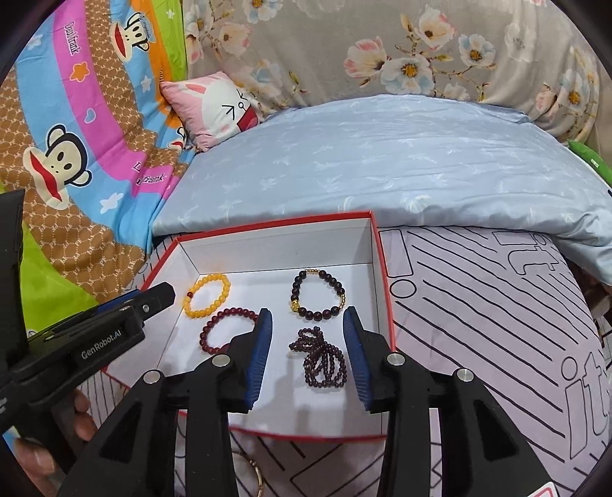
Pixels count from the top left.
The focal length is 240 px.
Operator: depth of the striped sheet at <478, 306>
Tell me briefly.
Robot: Approximately 17.7 cm.
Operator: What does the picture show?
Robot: A black gripper is over a white, red-edged box holding beaded bracelets and a dark bead strand on a bed with patterned covers and a pink pillow.
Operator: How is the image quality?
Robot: The image is bright, evenly lit and mostly sharp, with dark curved corners.
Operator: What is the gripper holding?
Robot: Nothing; its jaws are open
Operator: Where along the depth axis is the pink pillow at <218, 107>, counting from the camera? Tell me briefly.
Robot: 71.6 cm or so.
